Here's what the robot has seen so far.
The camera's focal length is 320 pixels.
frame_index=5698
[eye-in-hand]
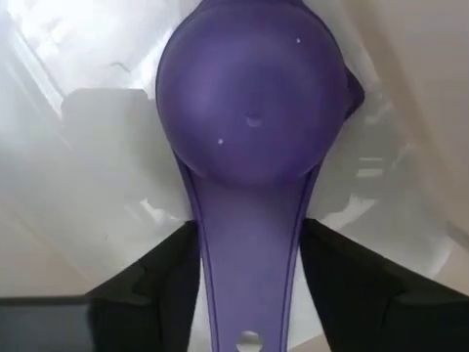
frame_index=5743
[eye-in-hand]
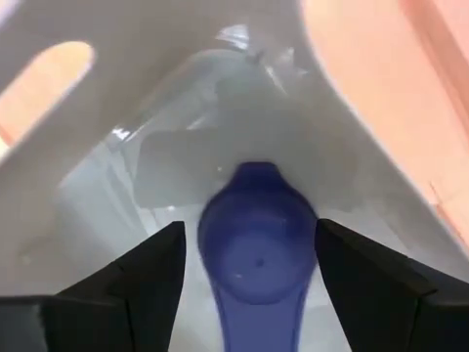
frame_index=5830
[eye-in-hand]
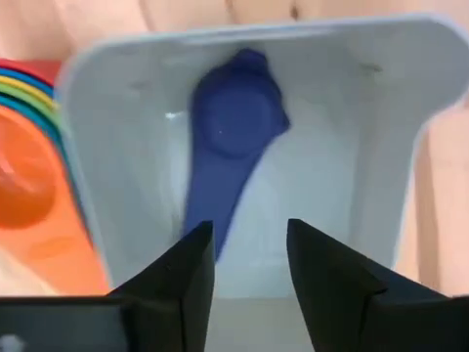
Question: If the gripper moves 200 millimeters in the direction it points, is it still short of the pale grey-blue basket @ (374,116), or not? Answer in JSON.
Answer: {"answer": false}

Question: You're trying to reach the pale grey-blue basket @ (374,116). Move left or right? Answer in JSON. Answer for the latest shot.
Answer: {"answer": "right"}

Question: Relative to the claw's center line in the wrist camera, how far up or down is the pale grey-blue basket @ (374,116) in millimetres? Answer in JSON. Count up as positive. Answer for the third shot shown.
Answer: {"up_mm": 27}

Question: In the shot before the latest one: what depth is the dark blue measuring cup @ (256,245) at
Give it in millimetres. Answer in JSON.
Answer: {"answer_mm": 119}

